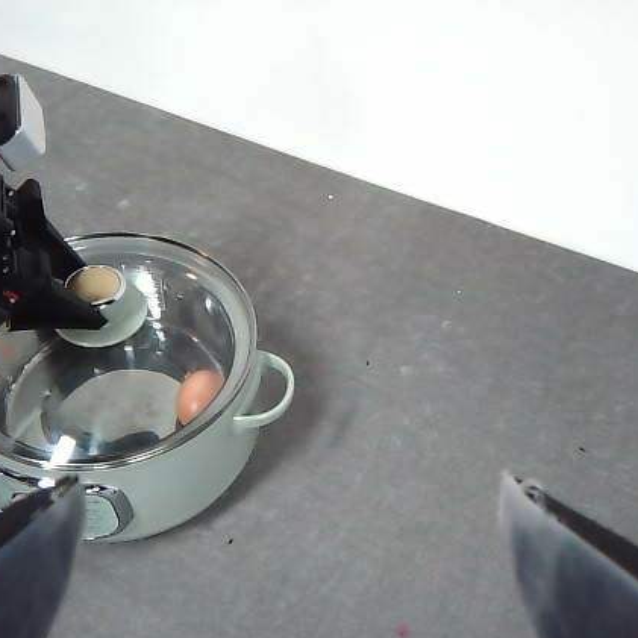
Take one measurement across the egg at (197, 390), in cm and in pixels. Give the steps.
Actual size ≈ 4.6 cm
Edge pixels: (177, 411), (216, 372)
Size in pixels = √((216 − 177)² + (411 − 372)²) = 55 px
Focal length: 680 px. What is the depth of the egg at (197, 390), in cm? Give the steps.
Depth = focal length × actual size ÷ size in pixels = 680 × 4.6 ÷ 55 = 56.9 cm
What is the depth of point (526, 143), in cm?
77.4
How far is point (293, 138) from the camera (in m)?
0.913
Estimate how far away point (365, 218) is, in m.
0.850
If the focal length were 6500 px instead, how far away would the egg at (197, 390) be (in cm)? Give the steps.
Depth = focal length × actual size ÷ size in pixels = 6500 × 4.6 ÷ 55 = 543.6 cm
